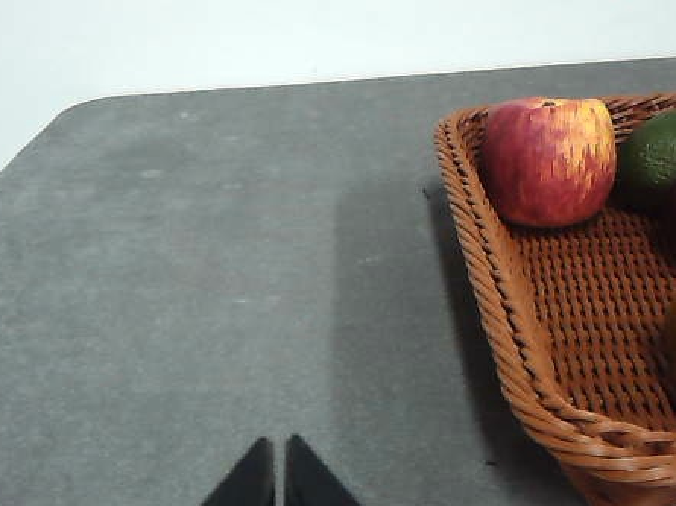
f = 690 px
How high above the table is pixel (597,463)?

5.6 centimetres.

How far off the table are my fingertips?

11.7 centimetres.

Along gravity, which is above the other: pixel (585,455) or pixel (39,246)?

Pixel (585,455).

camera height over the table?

20.8 centimetres.

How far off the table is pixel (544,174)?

5.3 centimetres.

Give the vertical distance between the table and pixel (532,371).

6.2 centimetres.

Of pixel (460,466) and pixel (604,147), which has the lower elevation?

Pixel (460,466).

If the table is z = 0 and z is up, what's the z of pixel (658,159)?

5.1 centimetres.

